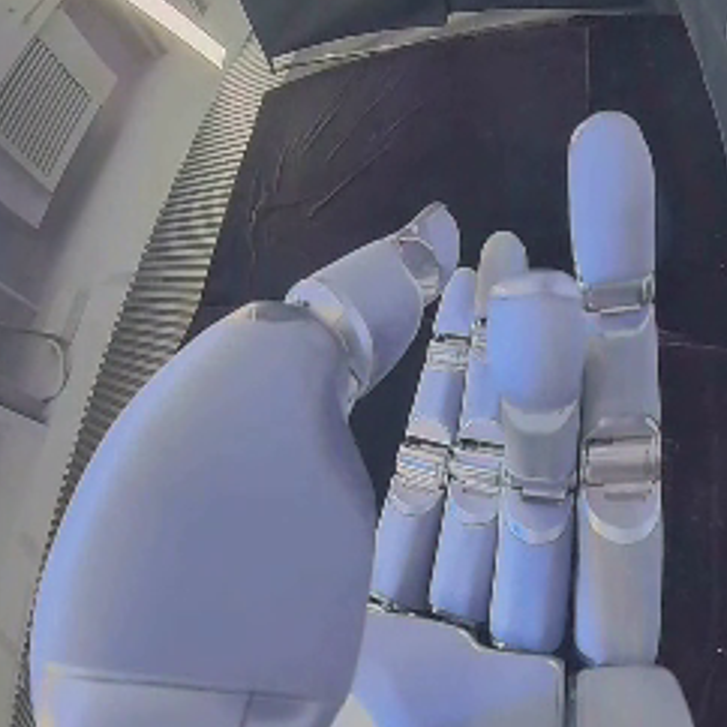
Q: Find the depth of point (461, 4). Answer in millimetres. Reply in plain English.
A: Point (461, 4) sits 1027 millimetres from the camera.
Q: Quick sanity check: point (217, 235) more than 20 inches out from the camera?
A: yep
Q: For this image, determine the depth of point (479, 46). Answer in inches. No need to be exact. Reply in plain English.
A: From the lens, point (479, 46) is about 40 inches away.
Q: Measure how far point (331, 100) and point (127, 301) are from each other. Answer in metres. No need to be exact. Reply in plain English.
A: In the real scene, point (331, 100) and point (127, 301) are separated by 0.90 metres, point to point.
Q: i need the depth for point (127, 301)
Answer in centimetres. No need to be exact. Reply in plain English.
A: Seen from the camera, point (127, 301) lies at a depth of 131 centimetres.
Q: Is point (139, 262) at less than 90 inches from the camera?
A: yep
